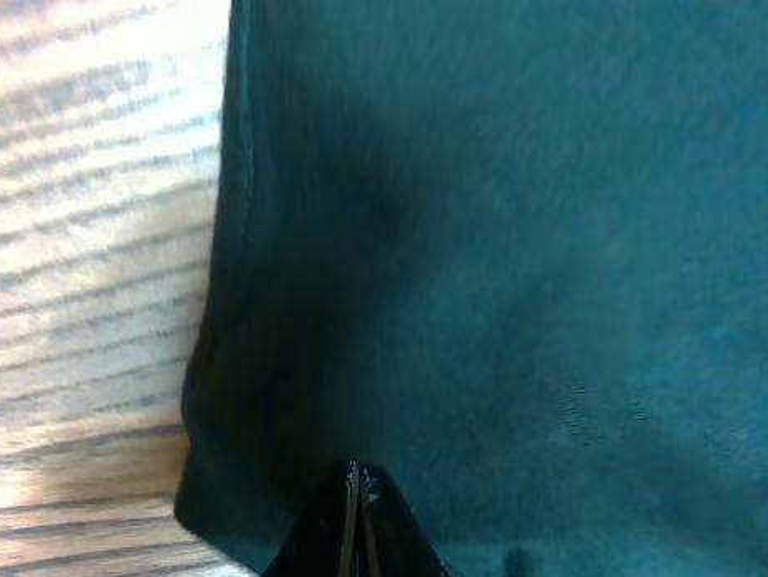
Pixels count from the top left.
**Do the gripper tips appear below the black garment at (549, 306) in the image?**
Yes

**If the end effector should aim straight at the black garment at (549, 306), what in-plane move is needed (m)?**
0.042 metres right and 0.018 metres up

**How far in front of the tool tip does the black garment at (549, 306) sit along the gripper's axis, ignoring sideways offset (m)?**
Around 0.035 metres

